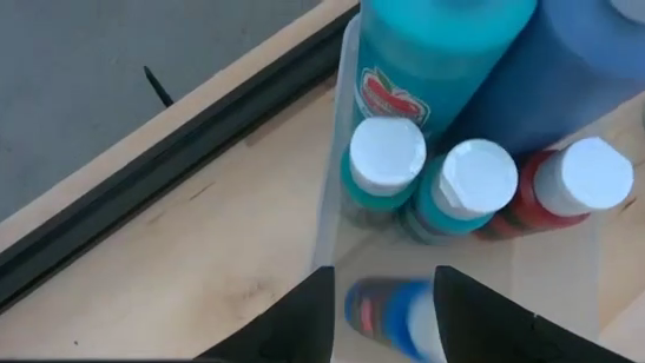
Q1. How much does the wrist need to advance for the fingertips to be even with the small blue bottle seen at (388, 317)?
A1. Around 2 inches to go.

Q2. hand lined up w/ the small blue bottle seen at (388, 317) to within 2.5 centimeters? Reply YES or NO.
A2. NO.

